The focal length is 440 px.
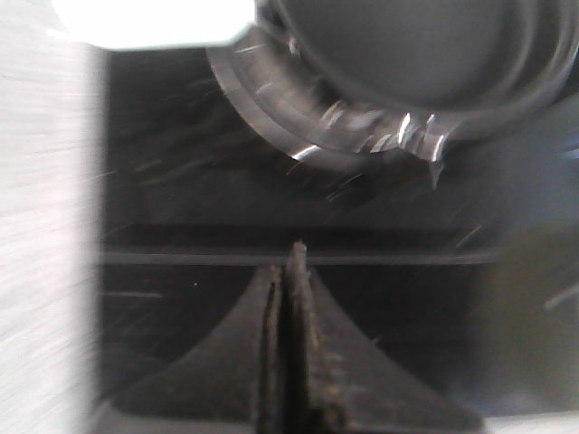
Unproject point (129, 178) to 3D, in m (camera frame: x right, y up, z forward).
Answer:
(-0.088, 0.010, 0.244)

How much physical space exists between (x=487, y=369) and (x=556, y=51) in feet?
0.588

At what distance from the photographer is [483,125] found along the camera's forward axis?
21.2cm

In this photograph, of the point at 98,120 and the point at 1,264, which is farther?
the point at 98,120

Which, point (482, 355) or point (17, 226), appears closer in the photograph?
point (17, 226)

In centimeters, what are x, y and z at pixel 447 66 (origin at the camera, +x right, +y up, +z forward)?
(8.1, 6.8, 23.1)

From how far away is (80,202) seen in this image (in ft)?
0.783

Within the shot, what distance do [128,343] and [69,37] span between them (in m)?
0.173

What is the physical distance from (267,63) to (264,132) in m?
0.040

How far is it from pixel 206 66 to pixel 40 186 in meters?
0.113

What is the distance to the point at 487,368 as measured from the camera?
264 millimetres

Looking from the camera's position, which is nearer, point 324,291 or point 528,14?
point 324,291

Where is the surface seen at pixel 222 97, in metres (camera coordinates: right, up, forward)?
(-0.040, 0.059, 0.264)

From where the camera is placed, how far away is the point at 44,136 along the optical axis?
24.1cm

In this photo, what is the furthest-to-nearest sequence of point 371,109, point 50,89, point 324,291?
point 50,89, point 371,109, point 324,291

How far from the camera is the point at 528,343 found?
0.273m

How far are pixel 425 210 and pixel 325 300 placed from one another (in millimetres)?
199

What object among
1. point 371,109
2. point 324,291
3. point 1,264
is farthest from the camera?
point 1,264

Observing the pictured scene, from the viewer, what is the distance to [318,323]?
8.2 cm

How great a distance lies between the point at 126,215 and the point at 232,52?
112 mm

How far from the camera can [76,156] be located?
243mm

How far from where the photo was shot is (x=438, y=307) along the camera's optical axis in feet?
0.872

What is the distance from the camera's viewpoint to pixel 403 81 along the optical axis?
0.222 m
